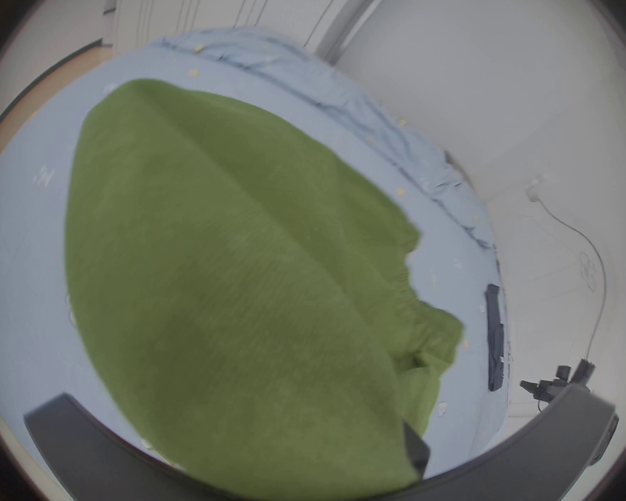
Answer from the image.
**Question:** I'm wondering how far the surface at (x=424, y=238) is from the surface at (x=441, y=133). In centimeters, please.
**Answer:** roughly 139.4 cm

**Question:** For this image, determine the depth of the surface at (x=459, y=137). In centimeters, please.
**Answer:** roughly 110.1 cm

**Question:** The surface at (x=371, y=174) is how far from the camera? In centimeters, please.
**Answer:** roughly 40.7 cm

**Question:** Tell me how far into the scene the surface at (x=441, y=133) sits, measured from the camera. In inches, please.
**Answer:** roughly 44.8 in

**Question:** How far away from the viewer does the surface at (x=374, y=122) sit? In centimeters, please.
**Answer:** roughly 47.0 cm

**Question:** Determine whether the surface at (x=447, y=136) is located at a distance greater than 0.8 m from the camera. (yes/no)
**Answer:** yes

